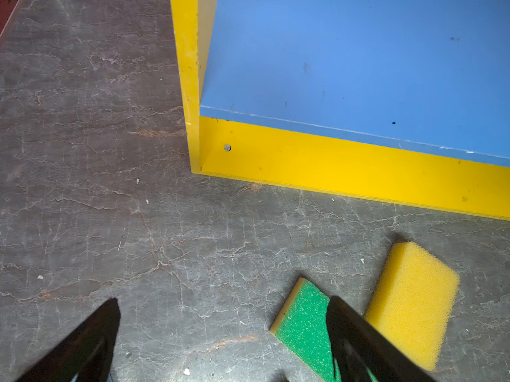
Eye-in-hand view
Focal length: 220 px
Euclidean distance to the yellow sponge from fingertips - 277 mm
